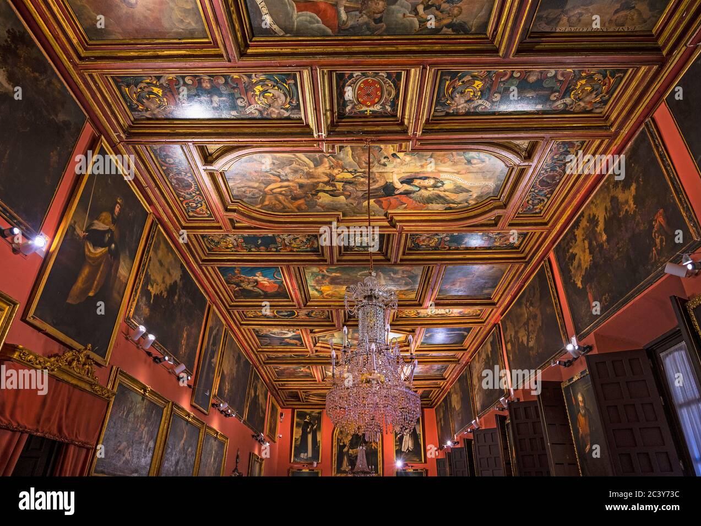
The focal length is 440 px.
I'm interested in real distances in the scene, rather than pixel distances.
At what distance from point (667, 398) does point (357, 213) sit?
6511 millimetres

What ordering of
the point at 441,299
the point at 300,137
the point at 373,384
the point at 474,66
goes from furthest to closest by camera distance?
1. the point at 441,299
2. the point at 373,384
3. the point at 300,137
4. the point at 474,66

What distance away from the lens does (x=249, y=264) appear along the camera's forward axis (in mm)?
11031

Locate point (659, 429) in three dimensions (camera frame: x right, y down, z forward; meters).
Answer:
(4.73, 2.55, 6.73)

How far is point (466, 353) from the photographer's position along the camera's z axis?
1717cm

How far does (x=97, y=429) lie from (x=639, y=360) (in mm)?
8803

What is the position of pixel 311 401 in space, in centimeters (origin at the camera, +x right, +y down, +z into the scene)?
(-216, 777, 2460)

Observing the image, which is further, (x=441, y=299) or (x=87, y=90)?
(x=441, y=299)

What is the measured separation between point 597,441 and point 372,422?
4.16 metres

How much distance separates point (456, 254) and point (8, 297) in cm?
886

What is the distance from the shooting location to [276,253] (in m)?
11.0

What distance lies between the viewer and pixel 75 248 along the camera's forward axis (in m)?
6.35

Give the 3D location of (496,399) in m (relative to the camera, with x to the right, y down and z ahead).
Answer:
(4.59, 4.30, 13.84)

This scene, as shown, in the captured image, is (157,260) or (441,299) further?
(441,299)

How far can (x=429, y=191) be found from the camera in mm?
9044

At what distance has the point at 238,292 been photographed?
42.7ft

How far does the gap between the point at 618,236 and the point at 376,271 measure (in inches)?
232

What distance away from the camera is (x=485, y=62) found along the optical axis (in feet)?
20.0

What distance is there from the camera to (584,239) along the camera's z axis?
8.51m

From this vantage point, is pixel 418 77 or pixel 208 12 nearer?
pixel 208 12

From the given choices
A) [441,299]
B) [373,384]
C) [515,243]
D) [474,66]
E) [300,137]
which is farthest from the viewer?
[441,299]

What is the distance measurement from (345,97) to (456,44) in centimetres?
179

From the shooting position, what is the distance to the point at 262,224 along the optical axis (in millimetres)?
9588
